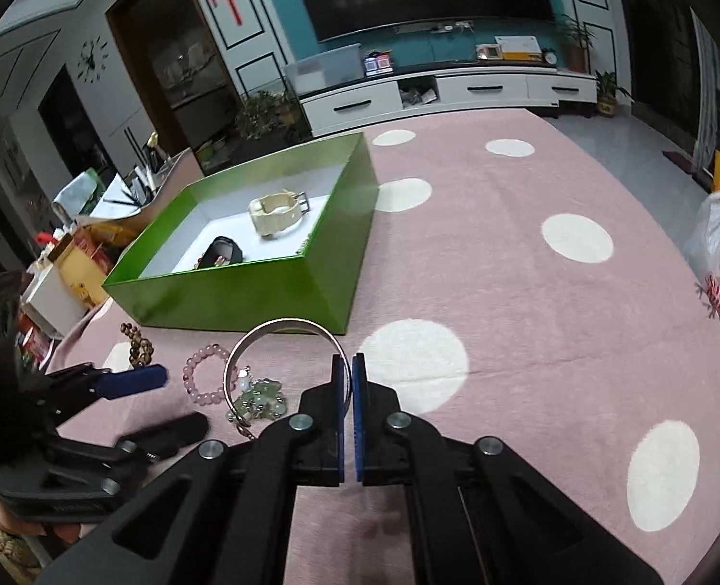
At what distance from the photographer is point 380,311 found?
0.212m

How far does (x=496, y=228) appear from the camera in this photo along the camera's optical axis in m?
0.237

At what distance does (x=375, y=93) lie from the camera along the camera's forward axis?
1.468 meters

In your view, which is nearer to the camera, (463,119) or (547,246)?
(547,246)

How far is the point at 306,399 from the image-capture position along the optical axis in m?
0.096

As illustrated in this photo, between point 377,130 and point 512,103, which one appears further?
point 512,103

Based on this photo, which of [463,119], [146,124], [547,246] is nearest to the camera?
[547,246]

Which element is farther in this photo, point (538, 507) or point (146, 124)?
point (146, 124)

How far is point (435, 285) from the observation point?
21.4 centimetres

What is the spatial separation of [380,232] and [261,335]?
0.171 m

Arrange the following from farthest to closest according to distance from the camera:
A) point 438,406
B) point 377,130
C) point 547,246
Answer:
1. point 377,130
2. point 547,246
3. point 438,406

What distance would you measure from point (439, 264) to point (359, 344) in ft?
0.294

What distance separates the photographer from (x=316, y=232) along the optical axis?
0.548 ft

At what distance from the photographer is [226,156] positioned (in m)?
2.600

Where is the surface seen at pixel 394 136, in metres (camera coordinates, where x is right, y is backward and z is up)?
(0.060, -0.447, 0.262)

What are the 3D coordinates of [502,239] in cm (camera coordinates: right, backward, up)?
(12.0, -22.6, 4.4)

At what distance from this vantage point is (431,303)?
204mm

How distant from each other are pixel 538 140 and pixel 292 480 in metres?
0.478

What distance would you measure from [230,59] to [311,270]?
2300 millimetres

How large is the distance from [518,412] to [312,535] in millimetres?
131

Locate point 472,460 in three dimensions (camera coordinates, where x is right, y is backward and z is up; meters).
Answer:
(0.031, -0.068, -0.047)

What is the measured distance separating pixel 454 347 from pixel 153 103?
9.721ft

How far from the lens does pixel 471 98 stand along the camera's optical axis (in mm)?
1419
